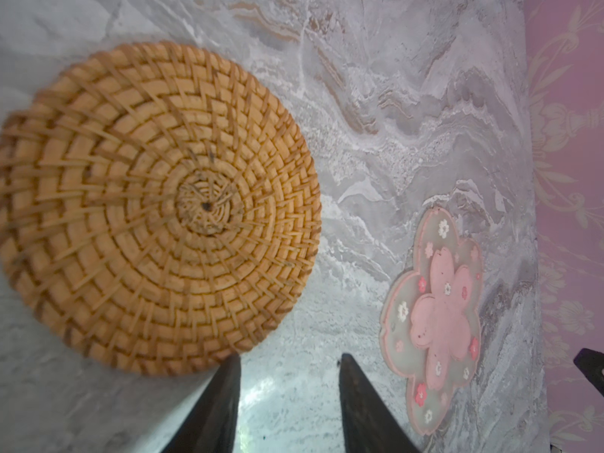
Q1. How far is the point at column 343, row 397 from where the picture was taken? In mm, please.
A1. about 88 millimetres

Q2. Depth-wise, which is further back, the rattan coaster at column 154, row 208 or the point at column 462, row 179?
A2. the point at column 462, row 179

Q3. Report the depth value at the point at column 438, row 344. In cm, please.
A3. about 20.3 centimetres

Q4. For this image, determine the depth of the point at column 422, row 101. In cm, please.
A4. about 19.0 centimetres

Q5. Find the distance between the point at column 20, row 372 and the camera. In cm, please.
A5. about 6.6 centimetres

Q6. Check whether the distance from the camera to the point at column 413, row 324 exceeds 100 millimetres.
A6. yes

